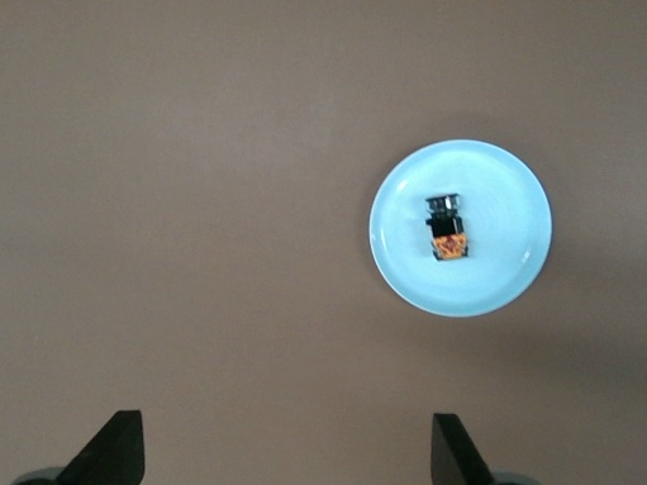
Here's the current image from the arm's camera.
Question: For this image, determine the depth of the plate at (505,199). Give it in millimetres. A rough figure will do.
Answer: 517 millimeters

Question: So how far away from us is the spot at (281,426) in this picture? Give it in millimetres. A rough figure will do.
Answer: 592 millimeters

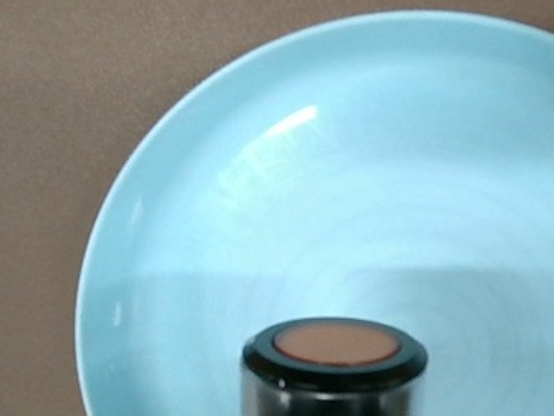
Question: For this image, determine the depth of the orange switch at (334,385). Give it in millimetres. A rough figure will do.
Answer: 112 millimeters

Question: So how far away from us is the plate at (508,219) in this picture? Give it in millimetres. A rough figure will do.
Answer: 161 millimeters

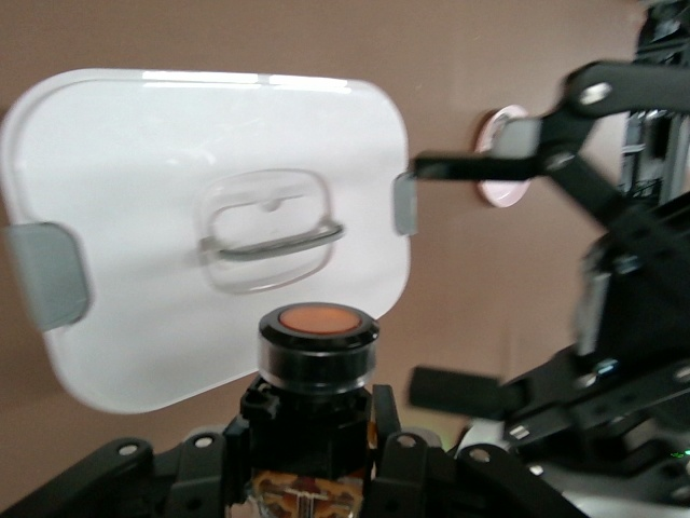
Question: For this image, determine the depth of the switch at (317,343). Give it in millimetres. A rough figure will do.
Answer: 122 millimeters

Question: So how far away from us is the spot at (203,89) in this picture? Give it in millimetres. A rough figure will do.
Answer: 287 millimeters

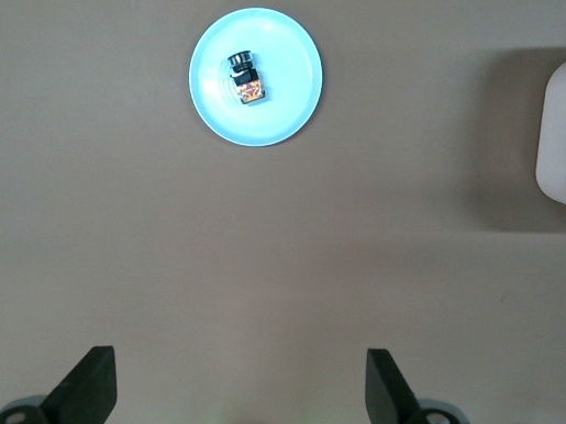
Question: For this image, determine the depth of the blue plate at (286,97). Give it in millimetres. A rough figure will do.
Answer: 604 millimeters

Question: So how far away from us is the switch at (245,77) in this picture? Give it in millimetres. A rough figure will do.
Answer: 576 millimeters

